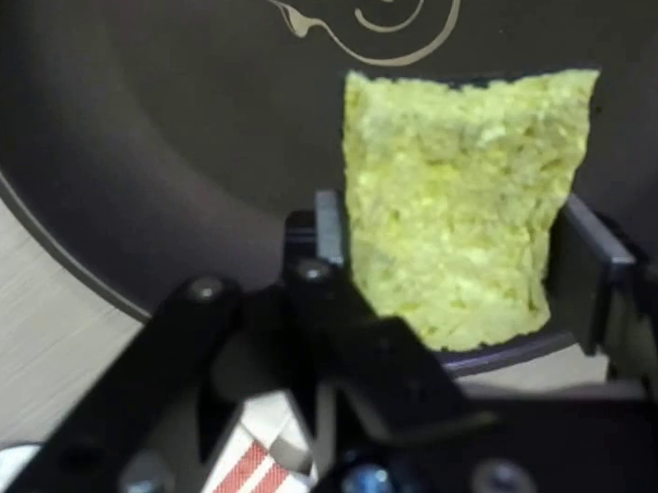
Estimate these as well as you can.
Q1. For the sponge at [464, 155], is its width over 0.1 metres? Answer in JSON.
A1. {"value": false}

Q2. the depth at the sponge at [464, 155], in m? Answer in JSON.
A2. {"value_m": 0.142}

